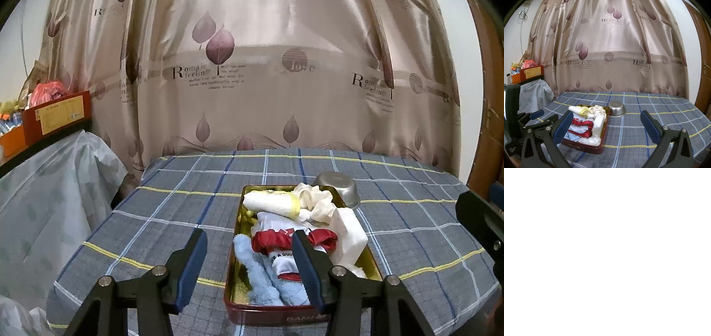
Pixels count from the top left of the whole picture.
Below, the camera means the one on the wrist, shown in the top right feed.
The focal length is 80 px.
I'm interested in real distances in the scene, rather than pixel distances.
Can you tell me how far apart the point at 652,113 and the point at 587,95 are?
50.8cm

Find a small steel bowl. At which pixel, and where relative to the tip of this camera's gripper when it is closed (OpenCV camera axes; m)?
[617,109], offset (0.052, 0.076, 0.272)

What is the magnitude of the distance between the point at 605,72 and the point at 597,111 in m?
0.393

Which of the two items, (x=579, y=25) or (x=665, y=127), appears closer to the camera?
(x=665, y=127)

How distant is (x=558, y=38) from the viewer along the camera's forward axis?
0.583 meters

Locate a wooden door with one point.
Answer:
(703, 64)

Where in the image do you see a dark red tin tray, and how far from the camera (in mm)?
(584,146), 180 mm

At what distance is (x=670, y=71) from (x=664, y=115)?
16.45 inches

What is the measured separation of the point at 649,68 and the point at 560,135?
611 millimetres

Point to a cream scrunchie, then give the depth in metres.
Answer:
[596, 111], 0.322 metres

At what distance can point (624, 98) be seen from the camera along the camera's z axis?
1.937 ft

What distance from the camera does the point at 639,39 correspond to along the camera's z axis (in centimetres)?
52.4

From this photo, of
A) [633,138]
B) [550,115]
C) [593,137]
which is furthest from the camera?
[550,115]

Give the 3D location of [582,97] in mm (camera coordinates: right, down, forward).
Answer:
(-202, 77, 617)

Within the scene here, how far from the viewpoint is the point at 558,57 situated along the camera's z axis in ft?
1.937

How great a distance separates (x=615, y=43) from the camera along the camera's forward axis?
583mm

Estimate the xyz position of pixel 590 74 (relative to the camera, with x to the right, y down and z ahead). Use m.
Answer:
(-0.149, -0.118, 0.677)

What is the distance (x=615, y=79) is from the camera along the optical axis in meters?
0.650

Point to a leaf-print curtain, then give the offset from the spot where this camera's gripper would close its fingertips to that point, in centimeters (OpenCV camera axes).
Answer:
(607, 51), offset (0.3, -32.9, 47.1)

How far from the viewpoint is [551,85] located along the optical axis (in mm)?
805

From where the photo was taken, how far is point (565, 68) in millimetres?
685

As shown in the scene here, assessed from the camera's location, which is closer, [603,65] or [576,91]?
[603,65]
